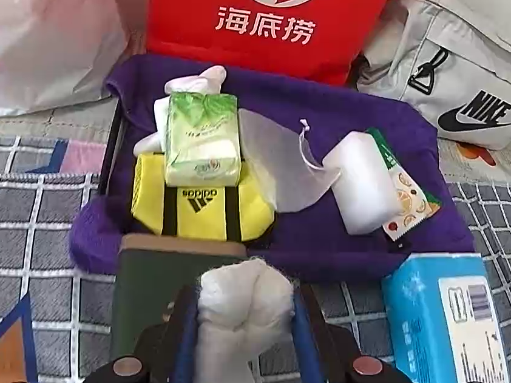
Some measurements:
From the viewpoint of someone standing in front of the camera but facing toward the lens, on which side, left or right, does the white drawstring pouch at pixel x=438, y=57 sit relative to the green tissue pack? -> Left
Sliding the white drawstring pouch toward the green tissue pack? Push it right or left, as the camera sees it? -> Left
In pixel coordinates where y counts downward from the top row, which of the green tissue pack or the white drawstring pouch has the larger y value? -> The green tissue pack
